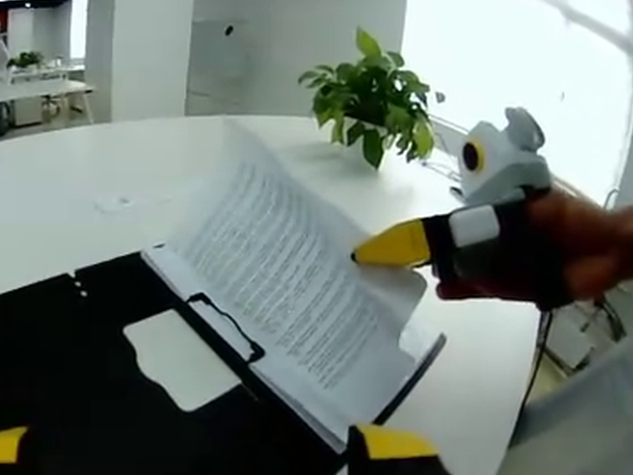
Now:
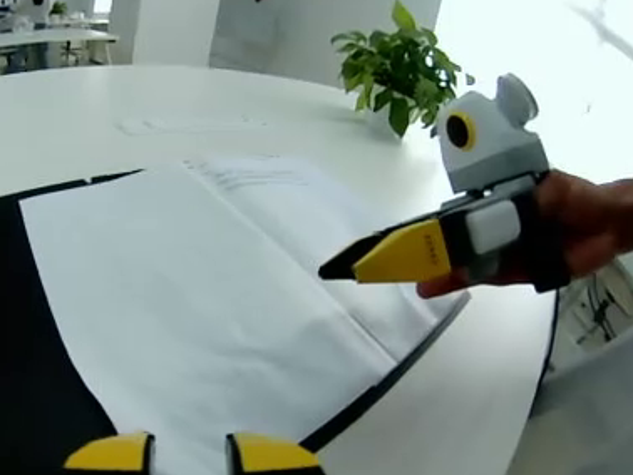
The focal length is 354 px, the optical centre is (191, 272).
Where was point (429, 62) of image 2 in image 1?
[398, 86]
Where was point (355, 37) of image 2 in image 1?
[323, 71]
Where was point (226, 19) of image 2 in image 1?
[199, 56]
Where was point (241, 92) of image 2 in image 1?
[216, 144]
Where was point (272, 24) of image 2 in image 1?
[243, 56]
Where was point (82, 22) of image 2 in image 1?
[60, 70]
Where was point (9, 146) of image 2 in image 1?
out of view
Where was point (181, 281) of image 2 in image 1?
[164, 374]
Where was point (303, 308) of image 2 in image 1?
[275, 386]
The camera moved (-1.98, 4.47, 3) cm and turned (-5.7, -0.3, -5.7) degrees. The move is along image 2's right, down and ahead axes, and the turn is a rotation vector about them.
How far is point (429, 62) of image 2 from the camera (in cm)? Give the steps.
Same point in image 1: (398, 86)
Lens distortion: too large to triangulate
Depth ≈ 62.1 cm
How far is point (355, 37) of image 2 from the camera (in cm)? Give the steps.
Same point in image 1: (323, 71)
Lens distortion: too large to triangulate
Depth ≈ 72.8 cm
